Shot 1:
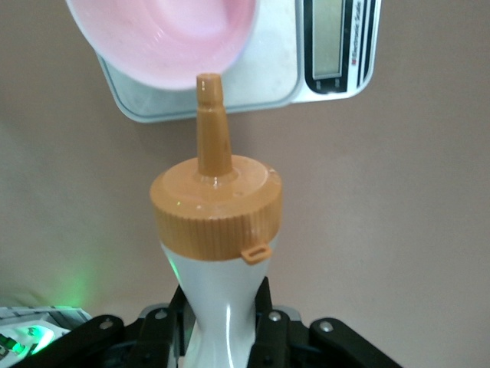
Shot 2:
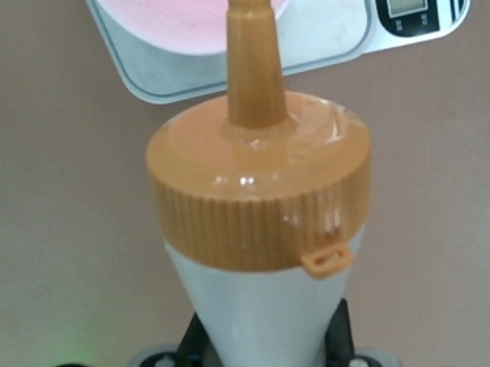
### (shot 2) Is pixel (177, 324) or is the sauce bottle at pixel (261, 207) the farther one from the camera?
My answer is pixel (177, 324).

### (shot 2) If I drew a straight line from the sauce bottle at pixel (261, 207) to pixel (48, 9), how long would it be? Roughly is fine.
Roughly 0.27 m in a straight line.

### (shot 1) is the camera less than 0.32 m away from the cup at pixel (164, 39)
yes

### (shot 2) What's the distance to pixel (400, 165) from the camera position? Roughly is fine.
It's 0.35 m away.

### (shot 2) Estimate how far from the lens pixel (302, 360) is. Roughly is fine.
Depth: 0.13 m.

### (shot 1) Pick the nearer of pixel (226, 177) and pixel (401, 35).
Pixel (226, 177), by the look of it.

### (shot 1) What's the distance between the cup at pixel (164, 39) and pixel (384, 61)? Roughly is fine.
Best guess: 0.17 m.

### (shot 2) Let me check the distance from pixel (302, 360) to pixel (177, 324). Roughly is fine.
It's about 0.35 m.

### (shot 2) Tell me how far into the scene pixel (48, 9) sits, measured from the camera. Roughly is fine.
Maybe 0.31 m.

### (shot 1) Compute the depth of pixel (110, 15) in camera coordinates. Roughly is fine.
Looks like 0.14 m.

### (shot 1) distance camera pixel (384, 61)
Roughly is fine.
Roughly 0.24 m.

